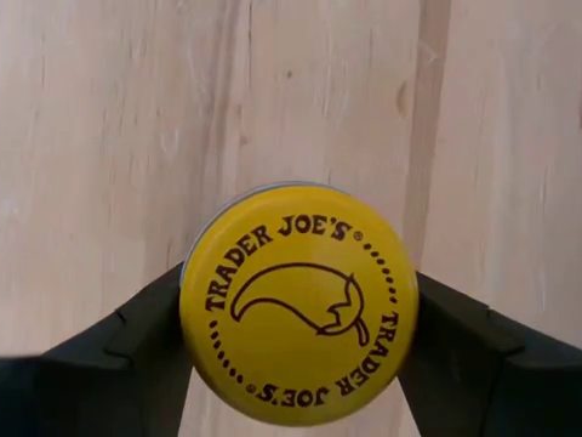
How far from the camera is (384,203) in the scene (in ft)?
0.681

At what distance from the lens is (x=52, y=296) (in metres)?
0.188

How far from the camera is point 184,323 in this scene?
7.6cm

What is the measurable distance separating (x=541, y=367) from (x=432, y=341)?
0.074ft

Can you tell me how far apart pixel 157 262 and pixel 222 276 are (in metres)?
0.132

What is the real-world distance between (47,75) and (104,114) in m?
0.035

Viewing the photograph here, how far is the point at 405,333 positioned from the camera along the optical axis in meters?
0.081

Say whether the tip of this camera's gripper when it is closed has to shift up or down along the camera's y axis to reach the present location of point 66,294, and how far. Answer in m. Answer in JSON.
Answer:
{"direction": "down", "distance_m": 0.021}

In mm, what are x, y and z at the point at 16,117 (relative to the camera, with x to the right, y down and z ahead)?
(-139, -51, 184)

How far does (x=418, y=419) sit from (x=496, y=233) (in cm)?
15.4

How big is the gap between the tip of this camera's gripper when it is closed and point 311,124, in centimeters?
11.4

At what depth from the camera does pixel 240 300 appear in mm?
75

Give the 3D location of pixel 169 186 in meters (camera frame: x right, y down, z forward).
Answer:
(-0.062, -0.016, 0.194)

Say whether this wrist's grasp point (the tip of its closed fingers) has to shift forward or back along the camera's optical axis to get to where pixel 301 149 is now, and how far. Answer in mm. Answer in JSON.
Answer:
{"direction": "forward", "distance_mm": 92}

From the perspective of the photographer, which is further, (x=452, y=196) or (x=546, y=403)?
(x=452, y=196)

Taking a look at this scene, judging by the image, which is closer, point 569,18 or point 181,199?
point 181,199

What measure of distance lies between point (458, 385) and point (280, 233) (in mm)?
42

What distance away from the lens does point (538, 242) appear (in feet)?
0.716

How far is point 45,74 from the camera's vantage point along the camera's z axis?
0.186 metres

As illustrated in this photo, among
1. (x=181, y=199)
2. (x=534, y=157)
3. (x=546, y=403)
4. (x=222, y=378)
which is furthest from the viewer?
(x=534, y=157)

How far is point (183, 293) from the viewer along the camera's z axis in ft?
0.251

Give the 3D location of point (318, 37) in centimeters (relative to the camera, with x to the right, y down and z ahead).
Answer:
(1.3, -9.3, 20.2)

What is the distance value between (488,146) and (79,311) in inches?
8.92

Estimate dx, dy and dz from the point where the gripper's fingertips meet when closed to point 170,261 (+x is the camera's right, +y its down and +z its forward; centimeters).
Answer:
(-6.1, 0.4, 8.5)

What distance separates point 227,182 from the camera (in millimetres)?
198

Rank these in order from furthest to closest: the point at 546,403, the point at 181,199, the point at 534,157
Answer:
the point at 534,157 → the point at 181,199 → the point at 546,403

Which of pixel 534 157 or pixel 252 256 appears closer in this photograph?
pixel 252 256
